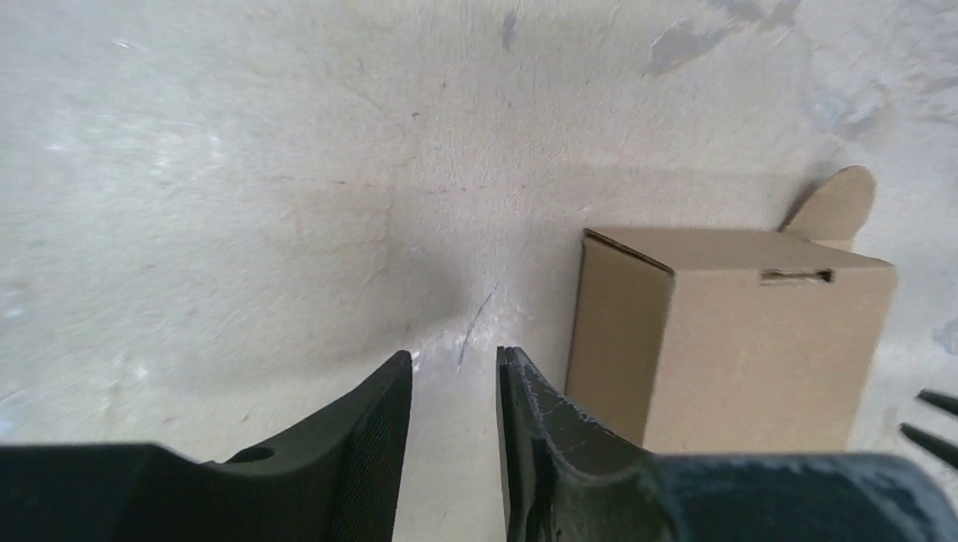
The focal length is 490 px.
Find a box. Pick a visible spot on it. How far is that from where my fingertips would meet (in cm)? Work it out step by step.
Where the fingertips would meet: at (461, 354), depth ≈ 14.8 cm
Box: at (730, 318), depth ≈ 14.0 cm
Forward = object depth - fingertip depth = 14.0 - 14.8 = -0.8 cm
Right of the fingertips ≈ 7.8 cm
Down from the fingertips ≈ -1.1 cm
Distance = √(forward² + right² + down²) = √((-0.8)² + 7.8² + (-1.1)²) = 7.9 cm
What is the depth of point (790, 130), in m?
0.195
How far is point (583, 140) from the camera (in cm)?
16.8
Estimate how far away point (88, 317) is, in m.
0.136
